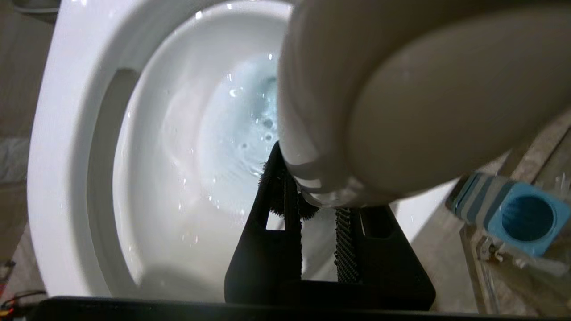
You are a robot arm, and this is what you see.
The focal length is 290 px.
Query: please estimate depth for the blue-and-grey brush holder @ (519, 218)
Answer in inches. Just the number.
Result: 19.2
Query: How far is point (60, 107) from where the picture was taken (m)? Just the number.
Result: 0.261
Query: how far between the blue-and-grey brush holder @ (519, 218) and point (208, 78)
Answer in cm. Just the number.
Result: 55.2
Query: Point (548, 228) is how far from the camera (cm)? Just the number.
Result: 47.5
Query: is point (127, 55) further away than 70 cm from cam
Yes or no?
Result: No.
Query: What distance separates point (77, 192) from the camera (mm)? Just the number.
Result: 283
